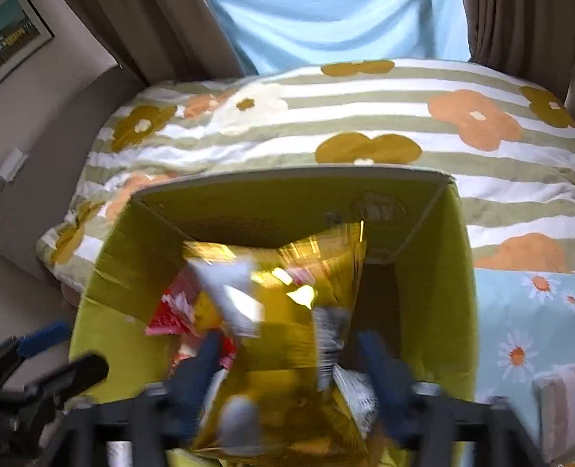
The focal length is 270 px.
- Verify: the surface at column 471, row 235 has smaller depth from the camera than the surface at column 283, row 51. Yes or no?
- yes
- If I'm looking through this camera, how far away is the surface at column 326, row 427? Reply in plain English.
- Relative to the camera, the surface at column 326, row 427 sits at a depth of 8.5cm.
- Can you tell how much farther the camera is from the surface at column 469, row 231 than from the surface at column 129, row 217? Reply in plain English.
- Taking the surface at column 129, row 217 as the reference, the surface at column 469, row 231 is farther away by 17.9cm.
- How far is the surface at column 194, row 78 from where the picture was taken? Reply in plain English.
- The distance between the lens and the surface at column 194, row 78 is 124.3cm.
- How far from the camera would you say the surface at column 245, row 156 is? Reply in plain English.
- The scene depth at the surface at column 245, row 156 is 76.0cm.
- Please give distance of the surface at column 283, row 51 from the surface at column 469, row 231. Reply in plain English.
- The straight-line distance between the surface at column 283, row 51 and the surface at column 469, row 231 is 120.0cm.
